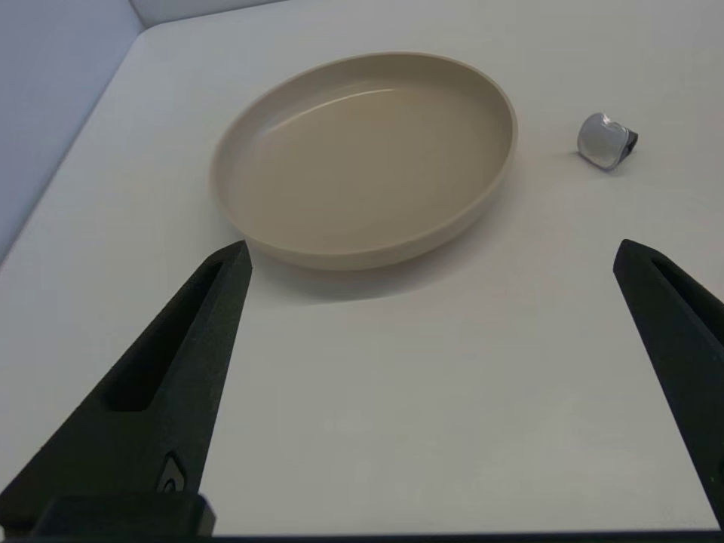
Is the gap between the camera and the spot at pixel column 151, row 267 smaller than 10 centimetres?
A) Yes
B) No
B
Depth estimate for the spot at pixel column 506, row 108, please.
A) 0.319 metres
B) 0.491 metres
A
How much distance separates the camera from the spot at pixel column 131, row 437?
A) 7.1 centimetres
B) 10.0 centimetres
A
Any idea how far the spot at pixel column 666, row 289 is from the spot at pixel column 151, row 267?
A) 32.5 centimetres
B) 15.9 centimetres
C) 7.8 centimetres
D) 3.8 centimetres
A
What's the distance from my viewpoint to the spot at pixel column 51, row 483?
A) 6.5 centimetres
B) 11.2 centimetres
A
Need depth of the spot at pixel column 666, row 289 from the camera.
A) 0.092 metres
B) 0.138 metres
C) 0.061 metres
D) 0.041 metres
A
